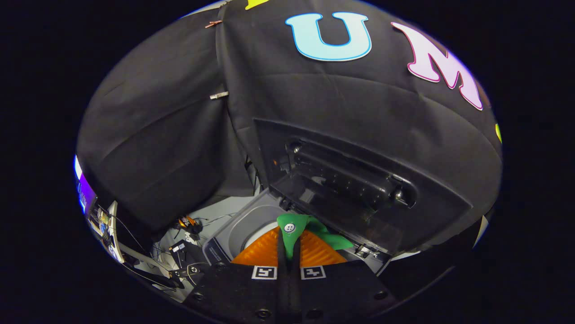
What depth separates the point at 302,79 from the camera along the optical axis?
1.564 ft

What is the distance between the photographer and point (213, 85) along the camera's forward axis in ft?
2.166

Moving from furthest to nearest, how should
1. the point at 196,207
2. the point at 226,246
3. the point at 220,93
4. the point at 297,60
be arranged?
the point at 196,207, the point at 220,93, the point at 297,60, the point at 226,246

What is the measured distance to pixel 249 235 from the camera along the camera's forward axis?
0.350m

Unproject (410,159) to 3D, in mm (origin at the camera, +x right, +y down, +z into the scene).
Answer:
(447, -39, 417)

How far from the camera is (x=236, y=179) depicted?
1119 mm

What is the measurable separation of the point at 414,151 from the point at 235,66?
38.47 inches

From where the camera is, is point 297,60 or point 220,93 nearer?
point 297,60

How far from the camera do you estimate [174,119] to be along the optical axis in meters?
0.596

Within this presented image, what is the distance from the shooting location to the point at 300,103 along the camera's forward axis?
562mm

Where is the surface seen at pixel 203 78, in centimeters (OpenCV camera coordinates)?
(-51.9, -60.3, 58.6)

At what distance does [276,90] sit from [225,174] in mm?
815

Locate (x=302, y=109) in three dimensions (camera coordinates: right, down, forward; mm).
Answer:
(45, -285, 576)

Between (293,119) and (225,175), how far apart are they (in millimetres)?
767

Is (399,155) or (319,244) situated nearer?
(319,244)

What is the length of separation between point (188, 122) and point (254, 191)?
2.536 ft

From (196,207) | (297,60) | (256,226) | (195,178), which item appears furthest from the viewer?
(196,207)

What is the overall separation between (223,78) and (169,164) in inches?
27.65

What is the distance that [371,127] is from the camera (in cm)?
45.5

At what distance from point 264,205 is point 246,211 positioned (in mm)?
51

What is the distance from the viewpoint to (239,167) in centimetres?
107.3

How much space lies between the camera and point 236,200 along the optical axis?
3.696 ft

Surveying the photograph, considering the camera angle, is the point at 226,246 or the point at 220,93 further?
the point at 220,93
